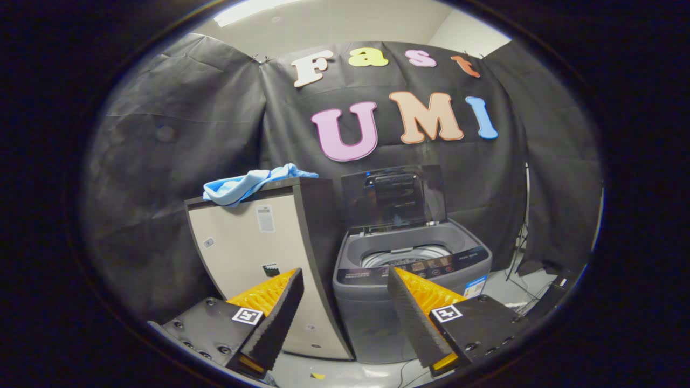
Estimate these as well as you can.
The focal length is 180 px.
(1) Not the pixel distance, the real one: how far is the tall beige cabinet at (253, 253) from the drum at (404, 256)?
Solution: about 17.4 inches
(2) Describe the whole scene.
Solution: A gripper with black and yellow fingers points towards a beige-fronted cabinet and a dark grey washing machine with its lid up. A light blue cloth lies on the cabinet. Behind them hang black curtains with large colourful letters reading "Fast UMI".
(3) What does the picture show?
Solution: A fisheye view of a two-fingered gripper facing a cabinet and an open top-loading washing machine, with black curtains and colourful letters behind them.
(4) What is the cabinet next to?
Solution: The cabinet is next to the washing machine.
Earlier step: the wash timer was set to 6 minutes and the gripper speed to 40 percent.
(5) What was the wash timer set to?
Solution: The wash timer was set to 6 minutes.
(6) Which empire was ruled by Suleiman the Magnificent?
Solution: The Ottoman Empire
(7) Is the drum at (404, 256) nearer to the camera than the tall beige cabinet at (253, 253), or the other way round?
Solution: the tall beige cabinet
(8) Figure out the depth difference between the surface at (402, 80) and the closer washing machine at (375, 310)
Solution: about 18.6 inches
